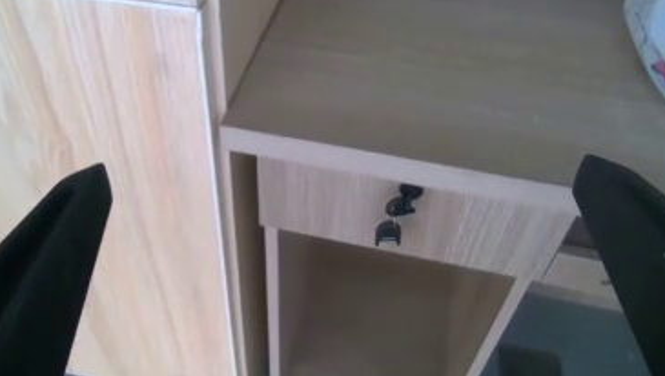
Between the spot at x=387, y=313 and the spot at x=170, y=150, the greater distance from the camera belongs to the spot at x=387, y=313.
From the lens, the spot at x=226, y=139 is about 0.528 m away.
The picture puts the spot at x=316, y=291 at a depth of 1.058 m.
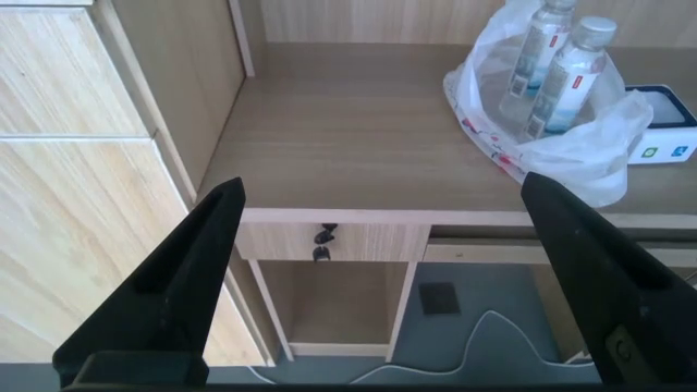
Between the spot at x=344, y=36 and the spot at x=595, y=171, the greater distance from the camera belongs to the spot at x=344, y=36.
From the lens, the spot at x=671, y=334 is about 0.069 m away.
The picture puts the spot at x=47, y=31 at a depth of 0.297 m.
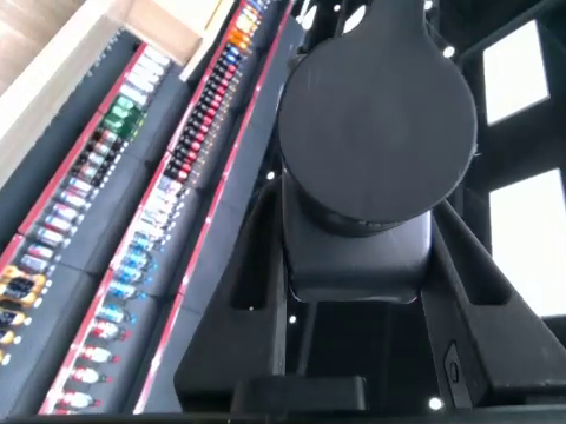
Between the spot at x=507, y=382 and the spot at x=429, y=272, the greater distance from the camera belongs to the spot at x=429, y=272.
From the lens, the spot at x=493, y=299 is about 0.077 m away.
The picture puts the spot at x=449, y=240 at a depth of 0.091 m.
